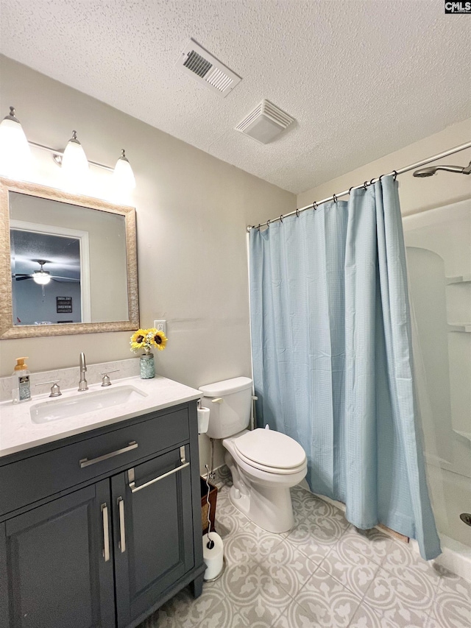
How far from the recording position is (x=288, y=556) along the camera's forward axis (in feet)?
4.16

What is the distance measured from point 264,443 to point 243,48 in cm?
201

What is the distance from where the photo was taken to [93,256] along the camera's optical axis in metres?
1.32

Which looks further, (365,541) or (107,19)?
(365,541)

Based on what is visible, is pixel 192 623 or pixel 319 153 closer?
pixel 192 623

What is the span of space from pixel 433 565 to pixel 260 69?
252cm

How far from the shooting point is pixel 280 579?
3.82 feet

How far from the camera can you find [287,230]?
5.88 feet

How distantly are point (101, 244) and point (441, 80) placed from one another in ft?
6.36

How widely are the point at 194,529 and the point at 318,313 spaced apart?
51.0 inches

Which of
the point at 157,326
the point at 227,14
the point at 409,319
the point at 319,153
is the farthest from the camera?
the point at 319,153

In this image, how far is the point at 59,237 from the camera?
1223mm

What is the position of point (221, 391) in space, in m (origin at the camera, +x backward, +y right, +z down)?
(-1.65, -0.09, 0.51)

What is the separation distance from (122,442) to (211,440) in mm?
1013

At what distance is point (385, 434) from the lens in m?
1.36

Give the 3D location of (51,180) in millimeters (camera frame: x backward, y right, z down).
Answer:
(-1201, -888, -648)

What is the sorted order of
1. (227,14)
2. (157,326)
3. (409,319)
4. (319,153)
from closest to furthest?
1. (227,14)
2. (409,319)
3. (157,326)
4. (319,153)

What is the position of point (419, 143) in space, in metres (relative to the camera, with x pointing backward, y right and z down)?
(-1.70, 1.26, -1.17)

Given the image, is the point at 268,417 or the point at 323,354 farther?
the point at 268,417

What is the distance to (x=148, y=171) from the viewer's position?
1.53 m

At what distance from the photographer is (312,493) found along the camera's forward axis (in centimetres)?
172

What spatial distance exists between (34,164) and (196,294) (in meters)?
1.04

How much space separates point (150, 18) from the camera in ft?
3.18
